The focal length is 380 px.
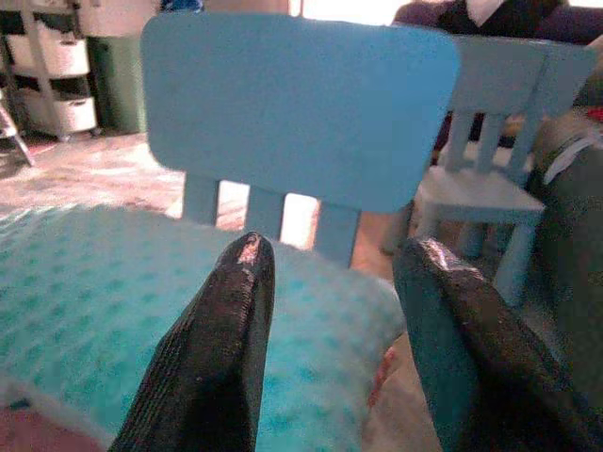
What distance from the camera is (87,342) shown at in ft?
0.692

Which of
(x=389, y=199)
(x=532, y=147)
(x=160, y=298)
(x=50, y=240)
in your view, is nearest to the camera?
(x=160, y=298)

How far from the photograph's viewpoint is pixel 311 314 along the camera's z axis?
0.226 meters

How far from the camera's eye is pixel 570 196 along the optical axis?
866mm

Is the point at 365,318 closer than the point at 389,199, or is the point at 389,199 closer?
the point at 365,318

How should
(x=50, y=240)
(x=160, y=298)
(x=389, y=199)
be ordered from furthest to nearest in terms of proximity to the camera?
(x=389, y=199) > (x=50, y=240) > (x=160, y=298)

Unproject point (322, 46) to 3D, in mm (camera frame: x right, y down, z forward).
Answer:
(23, -185, 399)

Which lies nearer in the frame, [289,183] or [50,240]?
[50,240]

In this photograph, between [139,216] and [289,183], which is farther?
[289,183]

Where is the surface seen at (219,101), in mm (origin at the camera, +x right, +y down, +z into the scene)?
(-96, -144, 450)

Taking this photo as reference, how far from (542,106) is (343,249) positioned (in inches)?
37.75

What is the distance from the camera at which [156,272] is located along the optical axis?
0.784ft

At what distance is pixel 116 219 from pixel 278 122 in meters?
0.208

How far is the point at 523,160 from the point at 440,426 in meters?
1.293

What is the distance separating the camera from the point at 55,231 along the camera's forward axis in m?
0.293

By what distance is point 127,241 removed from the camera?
274 millimetres

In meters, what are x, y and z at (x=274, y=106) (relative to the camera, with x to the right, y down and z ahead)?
(-0.029, -0.131, 0.430)

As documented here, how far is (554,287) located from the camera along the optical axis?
87.6cm

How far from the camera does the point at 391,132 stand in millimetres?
397

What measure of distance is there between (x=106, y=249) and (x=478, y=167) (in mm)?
1094

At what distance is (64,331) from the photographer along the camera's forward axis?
0.220 meters

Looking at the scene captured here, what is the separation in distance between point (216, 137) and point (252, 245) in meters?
0.398

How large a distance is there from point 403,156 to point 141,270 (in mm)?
279
